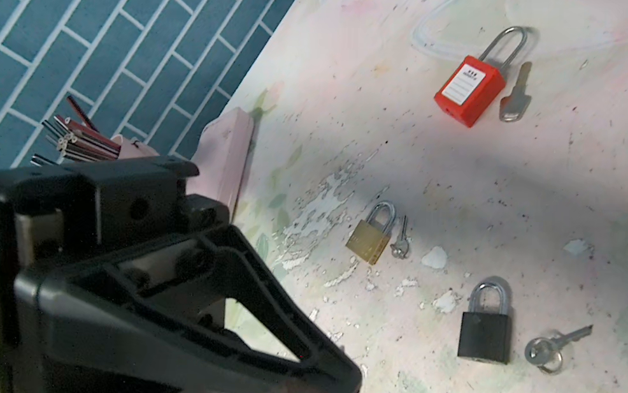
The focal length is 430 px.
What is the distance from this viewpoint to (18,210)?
12.8 centimetres

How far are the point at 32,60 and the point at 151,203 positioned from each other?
0.603m

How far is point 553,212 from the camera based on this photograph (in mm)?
272

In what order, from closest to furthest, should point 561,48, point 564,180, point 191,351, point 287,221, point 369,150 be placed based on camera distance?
point 191,351
point 564,180
point 561,48
point 369,150
point 287,221

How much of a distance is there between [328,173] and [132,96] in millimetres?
400

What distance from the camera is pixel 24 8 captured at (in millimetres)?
616

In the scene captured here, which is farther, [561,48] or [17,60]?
[17,60]

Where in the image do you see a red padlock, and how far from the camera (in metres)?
(465, 88), 0.347 metres

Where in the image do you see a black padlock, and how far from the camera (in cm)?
(485,332), 26.0 cm

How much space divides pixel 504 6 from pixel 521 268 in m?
0.241

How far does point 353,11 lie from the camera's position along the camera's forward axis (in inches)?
22.23

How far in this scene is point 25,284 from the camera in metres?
0.121

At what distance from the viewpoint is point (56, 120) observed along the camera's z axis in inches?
24.24

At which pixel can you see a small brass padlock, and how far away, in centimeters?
(371, 238), 36.5 centimeters

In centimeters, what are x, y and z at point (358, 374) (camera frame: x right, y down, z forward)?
(1.3, 4.7, 11.8)

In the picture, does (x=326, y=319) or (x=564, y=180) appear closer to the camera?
(x=564, y=180)

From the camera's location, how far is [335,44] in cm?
56.0

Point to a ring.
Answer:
(553, 347)

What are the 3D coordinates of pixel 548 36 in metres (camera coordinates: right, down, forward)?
(0.193, -0.121, 0.337)

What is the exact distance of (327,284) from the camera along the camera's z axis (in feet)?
1.280

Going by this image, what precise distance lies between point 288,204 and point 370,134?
0.117m
